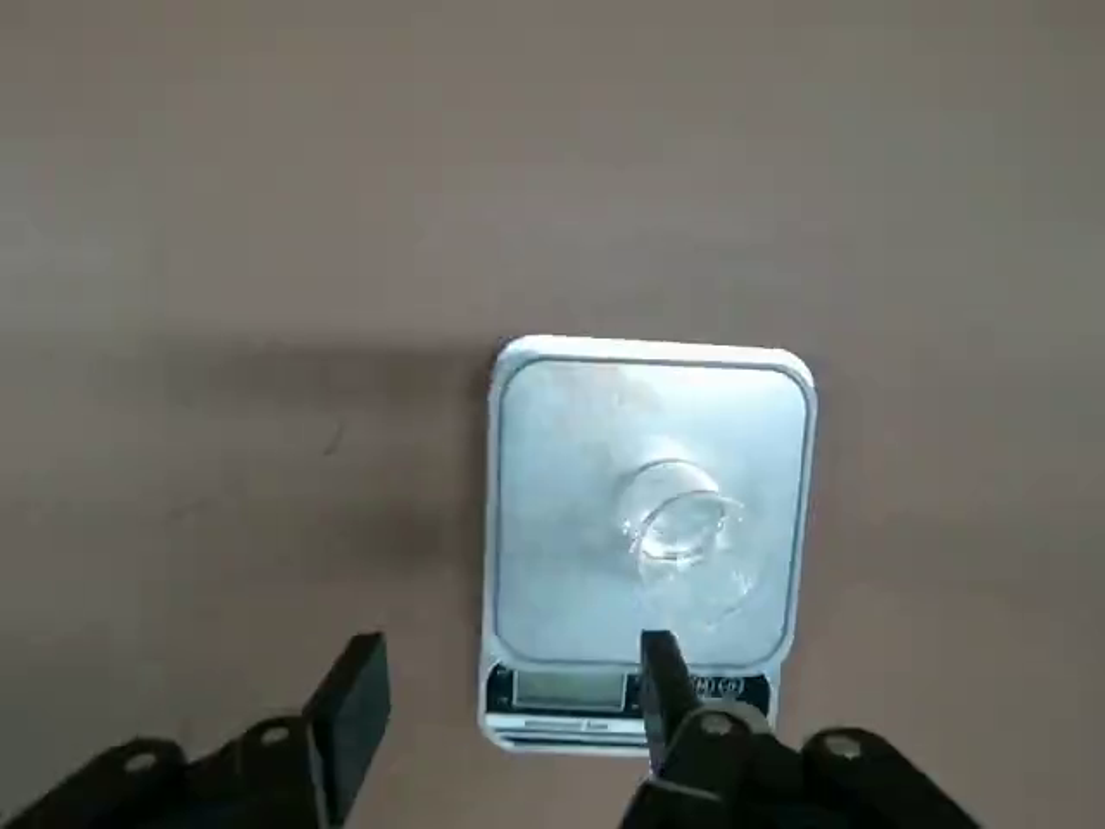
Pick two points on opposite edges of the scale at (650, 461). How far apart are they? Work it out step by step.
Real size ≈ 14.1 cm
Edge pixels: (485, 541), (799, 553)
Size in pixels = √((799 − 485)² + (553 − 541)²) = 314 px
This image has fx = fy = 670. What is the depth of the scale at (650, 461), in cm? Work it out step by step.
Depth = focal length × real size ÷ size in pixels = 670 × 14.1 ÷ 314 = 30.1 cm
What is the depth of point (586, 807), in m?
0.35
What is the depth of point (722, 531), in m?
0.30
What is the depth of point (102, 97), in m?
0.30
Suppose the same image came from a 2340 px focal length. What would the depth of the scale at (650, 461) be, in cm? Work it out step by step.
Depth = focal length × real size ÷ size in pixels = 2340 × 14.1 ÷ 314 = 105.1 cm
